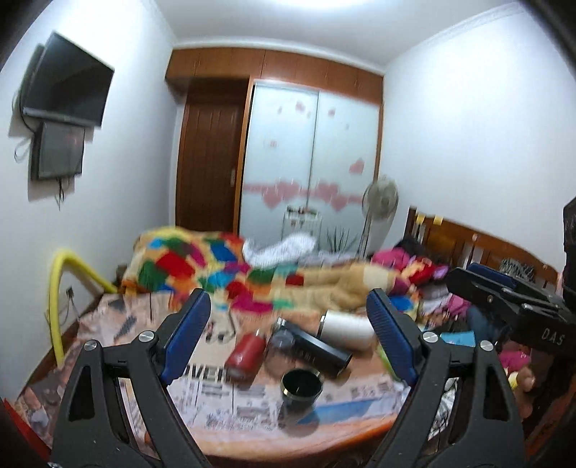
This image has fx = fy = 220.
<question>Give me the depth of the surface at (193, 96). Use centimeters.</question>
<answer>242.5 cm.</answer>
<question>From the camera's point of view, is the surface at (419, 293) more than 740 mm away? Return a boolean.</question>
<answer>True</answer>
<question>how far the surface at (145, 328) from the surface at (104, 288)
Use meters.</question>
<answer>0.983 m.</answer>
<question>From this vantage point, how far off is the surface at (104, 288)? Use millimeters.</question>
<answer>1126 mm.</answer>
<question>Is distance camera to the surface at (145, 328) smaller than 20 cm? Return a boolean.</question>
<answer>False</answer>
